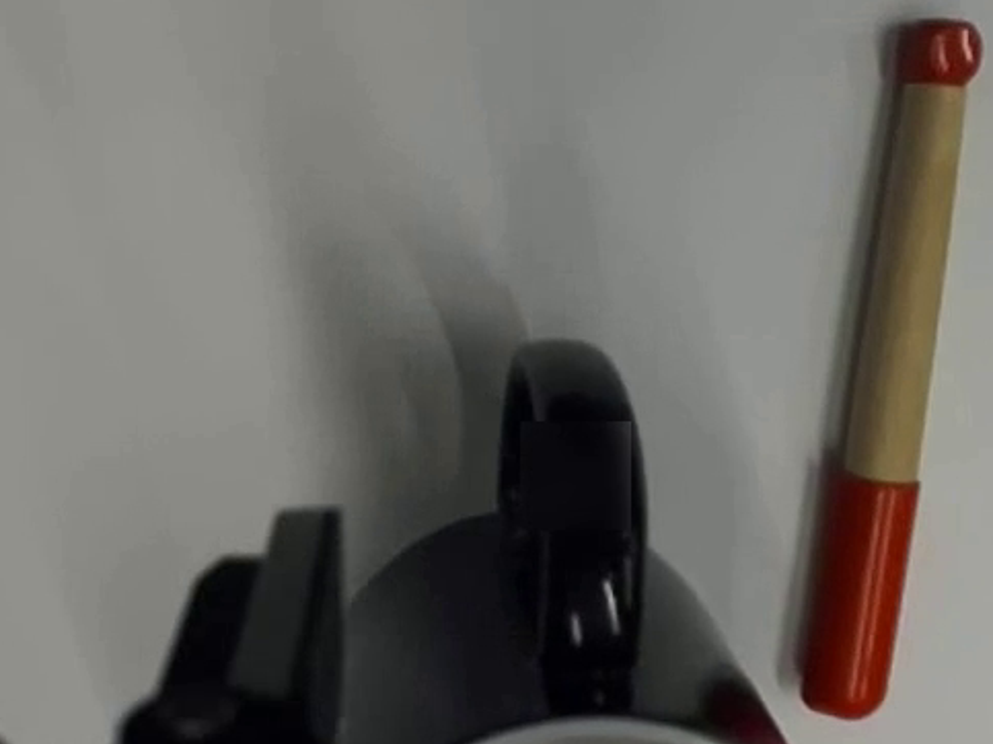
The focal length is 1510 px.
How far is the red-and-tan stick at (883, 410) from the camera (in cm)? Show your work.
Real size ≈ 13.9 cm
Edge pixels: (840, 716), (938, 20)
Size in pixels = √((938 − 840)² + (716 − 20)²) = 703 px
Depth = focal length × real size ÷ size in pixels = 1510 × 13.9 ÷ 703 = 29.9 cm
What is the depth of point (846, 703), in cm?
30.8
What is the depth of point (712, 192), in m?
0.305
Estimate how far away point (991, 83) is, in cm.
30.2
